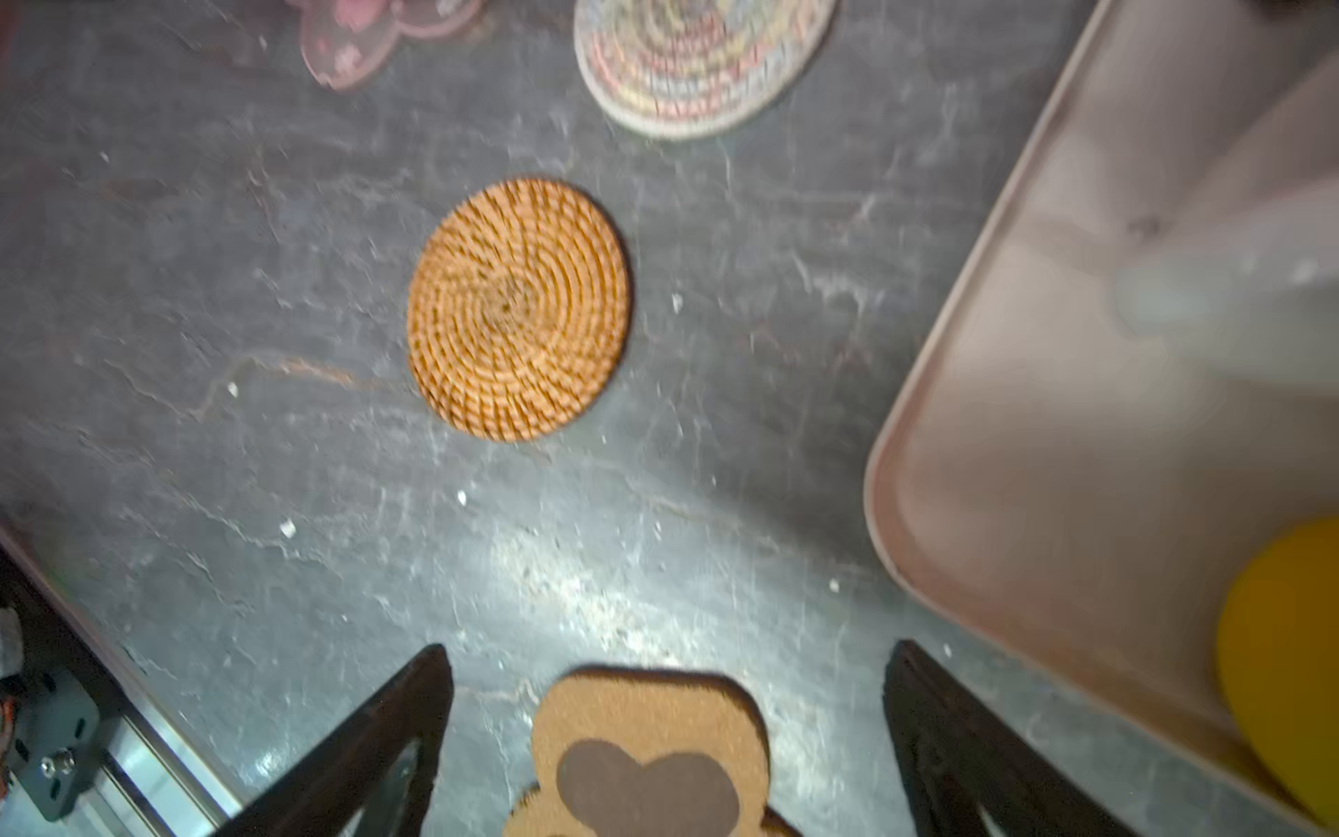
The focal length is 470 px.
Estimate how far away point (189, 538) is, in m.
0.249
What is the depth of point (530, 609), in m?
0.194
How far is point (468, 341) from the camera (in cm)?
20.5
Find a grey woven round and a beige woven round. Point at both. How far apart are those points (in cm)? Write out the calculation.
Grey woven round: at (685, 65), depth ≈ 18.6 cm
Beige woven round: at (518, 291), depth ≈ 20.0 cm
Gap in the image plane ≈ 10.7 cm
Depth gap = 20.0 - 18.6 = 1.4 cm
Distance = √(gap in the image plane² + depth gap²) = √(10.7² + 1.4²) = 10.8 cm
